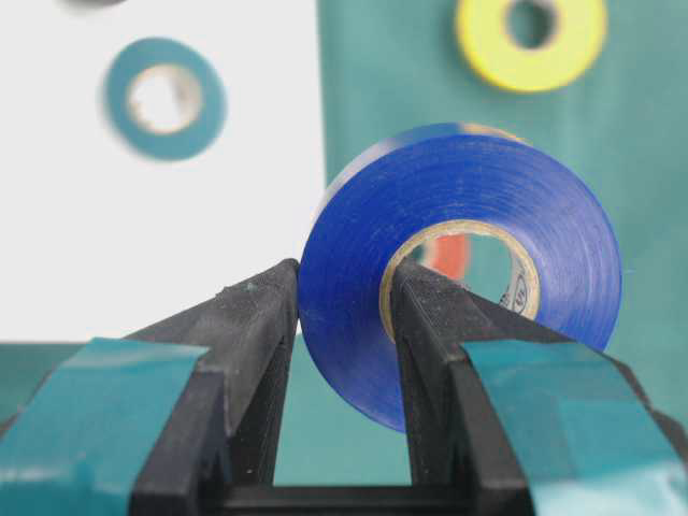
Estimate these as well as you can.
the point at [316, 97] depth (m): 0.364
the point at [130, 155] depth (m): 0.406
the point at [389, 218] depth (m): 0.148
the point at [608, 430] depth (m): 0.074
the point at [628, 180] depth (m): 0.401
